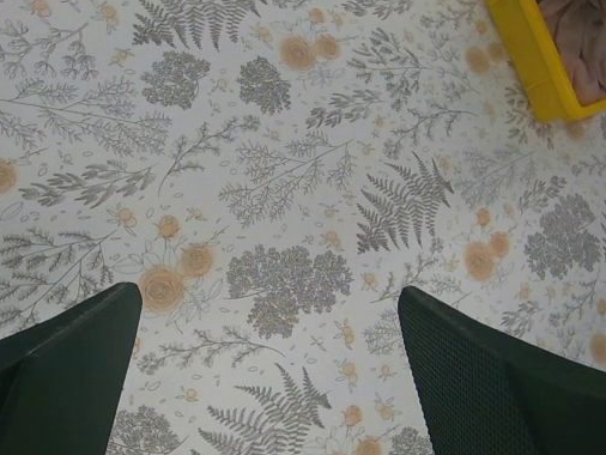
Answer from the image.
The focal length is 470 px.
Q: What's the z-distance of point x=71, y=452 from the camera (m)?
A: 0.096
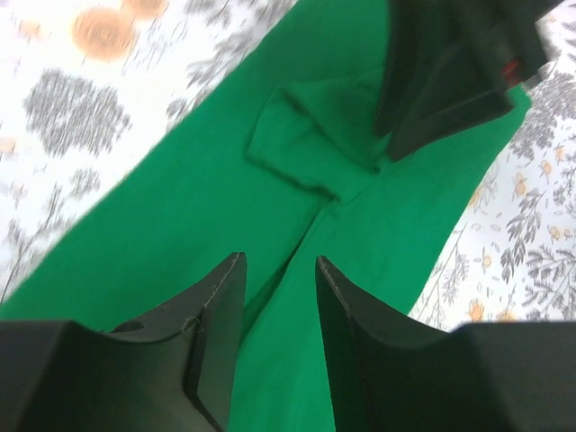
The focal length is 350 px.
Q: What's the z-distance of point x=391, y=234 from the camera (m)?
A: 0.284
